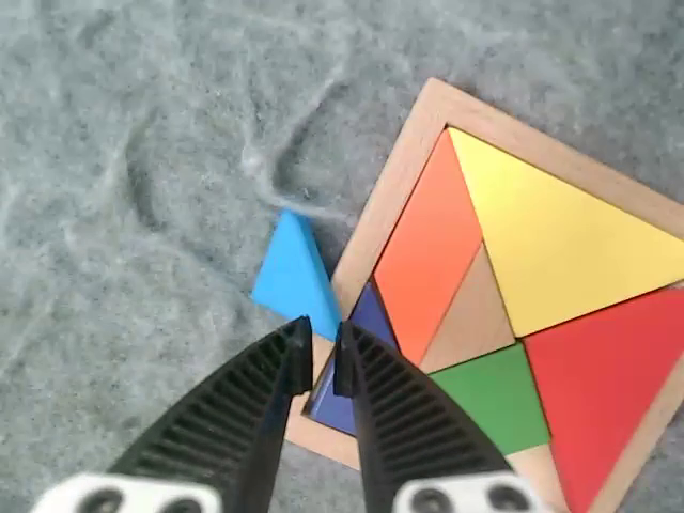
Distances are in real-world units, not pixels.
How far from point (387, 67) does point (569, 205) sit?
2.72 inches

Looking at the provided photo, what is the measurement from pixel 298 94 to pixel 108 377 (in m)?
0.113

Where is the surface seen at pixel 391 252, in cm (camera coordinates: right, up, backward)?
(1.7, -0.1, -15.0)

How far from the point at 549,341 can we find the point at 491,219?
44mm

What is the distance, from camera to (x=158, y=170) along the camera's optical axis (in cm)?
15.5

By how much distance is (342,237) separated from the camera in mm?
158

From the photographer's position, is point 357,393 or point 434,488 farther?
point 357,393

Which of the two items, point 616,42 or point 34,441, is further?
point 34,441

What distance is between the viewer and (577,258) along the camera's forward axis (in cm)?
15.0

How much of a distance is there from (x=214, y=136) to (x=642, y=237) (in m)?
0.136

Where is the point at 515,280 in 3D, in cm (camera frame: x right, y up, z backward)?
(5.5, -0.9, -15.1)

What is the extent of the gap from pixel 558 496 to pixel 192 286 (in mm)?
142

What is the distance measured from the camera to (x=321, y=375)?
0.156 meters

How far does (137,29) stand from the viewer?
0.148 metres

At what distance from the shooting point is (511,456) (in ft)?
0.534

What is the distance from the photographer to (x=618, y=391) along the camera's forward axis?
0.157m

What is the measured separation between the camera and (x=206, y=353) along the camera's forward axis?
0.163m

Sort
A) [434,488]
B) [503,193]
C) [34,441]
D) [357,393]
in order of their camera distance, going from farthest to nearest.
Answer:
1. [34,441]
2. [503,193]
3. [357,393]
4. [434,488]

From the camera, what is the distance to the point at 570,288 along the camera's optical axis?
0.497ft

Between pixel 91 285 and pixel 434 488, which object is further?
pixel 91 285

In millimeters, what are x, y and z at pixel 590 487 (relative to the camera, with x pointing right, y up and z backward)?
(85, -80, -163)

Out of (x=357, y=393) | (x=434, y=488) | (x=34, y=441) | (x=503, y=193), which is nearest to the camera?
(x=434, y=488)

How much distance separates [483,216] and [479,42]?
0.174 feet
